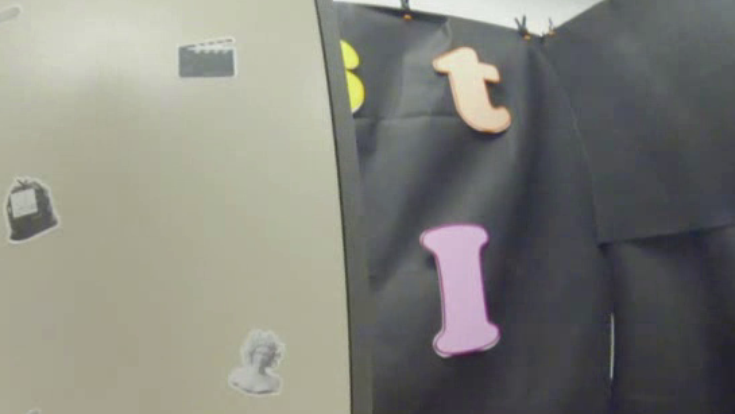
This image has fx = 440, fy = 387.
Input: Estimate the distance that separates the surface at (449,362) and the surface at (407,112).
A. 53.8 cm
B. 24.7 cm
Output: A
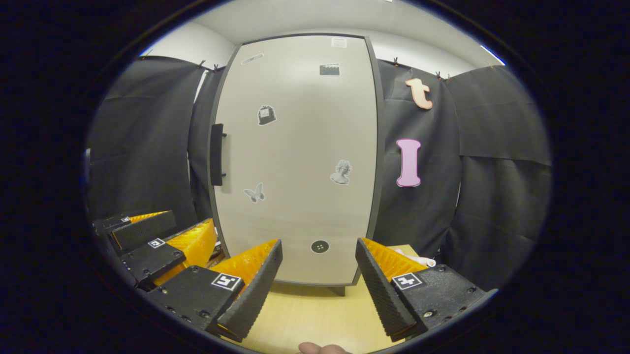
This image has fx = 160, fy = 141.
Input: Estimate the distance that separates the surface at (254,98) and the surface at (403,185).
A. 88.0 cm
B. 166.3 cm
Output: A
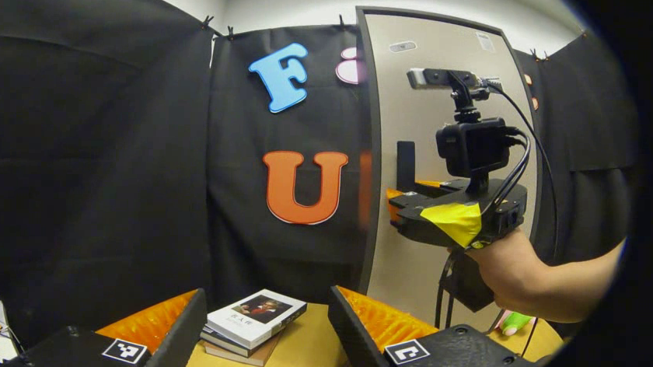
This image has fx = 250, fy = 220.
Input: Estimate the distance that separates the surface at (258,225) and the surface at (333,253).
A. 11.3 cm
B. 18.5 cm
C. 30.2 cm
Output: C
